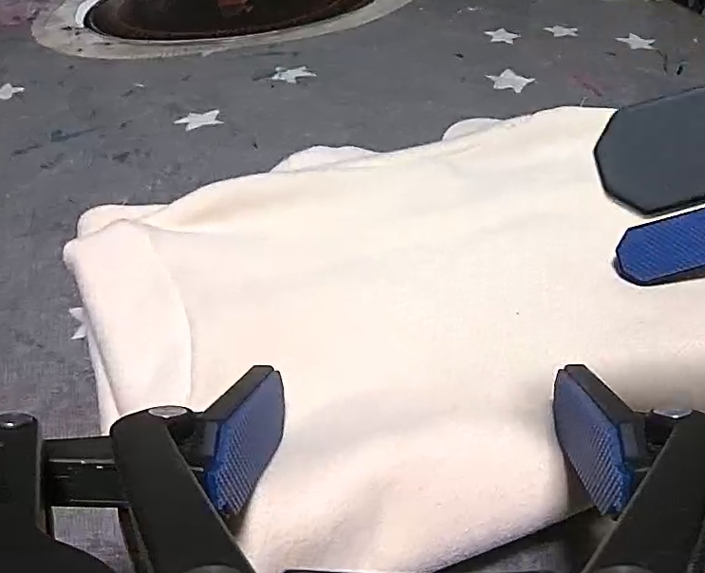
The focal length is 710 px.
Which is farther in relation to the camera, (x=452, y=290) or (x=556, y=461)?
(x=452, y=290)

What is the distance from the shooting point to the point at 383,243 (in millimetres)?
221

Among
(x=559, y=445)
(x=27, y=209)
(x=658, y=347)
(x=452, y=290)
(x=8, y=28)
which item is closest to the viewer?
(x=559, y=445)

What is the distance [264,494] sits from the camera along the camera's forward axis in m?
0.14

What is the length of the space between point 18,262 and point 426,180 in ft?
0.52

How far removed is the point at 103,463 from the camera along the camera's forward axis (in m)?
0.10

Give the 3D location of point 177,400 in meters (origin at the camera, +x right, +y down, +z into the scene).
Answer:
(-0.043, 0.028, 0.167)

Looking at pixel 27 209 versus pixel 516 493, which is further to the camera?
pixel 27 209

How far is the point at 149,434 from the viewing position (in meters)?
0.10

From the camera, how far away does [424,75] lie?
37.7 centimetres

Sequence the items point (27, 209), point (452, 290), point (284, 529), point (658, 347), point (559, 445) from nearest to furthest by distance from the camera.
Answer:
point (284, 529) < point (559, 445) < point (658, 347) < point (452, 290) < point (27, 209)

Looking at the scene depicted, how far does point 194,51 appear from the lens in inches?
16.64

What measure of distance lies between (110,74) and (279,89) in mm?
115

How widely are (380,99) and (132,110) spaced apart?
0.433 ft

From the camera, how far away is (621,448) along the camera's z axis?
0.334ft

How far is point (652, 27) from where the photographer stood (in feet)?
1.47

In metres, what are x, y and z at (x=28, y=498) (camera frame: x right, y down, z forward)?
(-0.039, 0.026, 0.076)

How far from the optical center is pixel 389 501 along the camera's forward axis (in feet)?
0.48

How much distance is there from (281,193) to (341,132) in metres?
0.10

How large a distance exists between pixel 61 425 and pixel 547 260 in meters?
0.15

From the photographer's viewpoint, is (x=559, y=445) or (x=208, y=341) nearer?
(x=559, y=445)

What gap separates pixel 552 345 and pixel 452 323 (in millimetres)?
28

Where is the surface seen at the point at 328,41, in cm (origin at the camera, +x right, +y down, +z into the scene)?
(-1.6, -15.2, 42.3)
